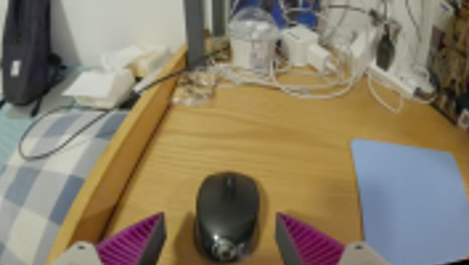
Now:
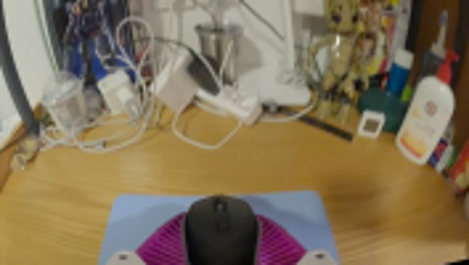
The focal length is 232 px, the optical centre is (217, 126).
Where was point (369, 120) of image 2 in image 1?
[465, 116]
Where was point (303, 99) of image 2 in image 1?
[430, 89]
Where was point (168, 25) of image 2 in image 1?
[342, 0]
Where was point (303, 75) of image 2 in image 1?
[428, 71]
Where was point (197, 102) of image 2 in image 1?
[368, 72]
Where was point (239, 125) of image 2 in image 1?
[402, 99]
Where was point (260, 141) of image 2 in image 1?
[418, 114]
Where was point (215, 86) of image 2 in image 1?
[389, 63]
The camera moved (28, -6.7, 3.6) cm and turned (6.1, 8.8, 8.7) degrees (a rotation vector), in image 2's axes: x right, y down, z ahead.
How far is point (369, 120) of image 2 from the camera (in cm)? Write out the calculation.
In image 1: (465, 116)
Lens distortion: too large to triangulate
Depth by eye ~ 34.2 cm
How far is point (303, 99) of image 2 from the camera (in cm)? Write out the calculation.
In image 1: (430, 89)
Lens distortion: too large to triangulate
Depth by eye ~ 42.1 cm
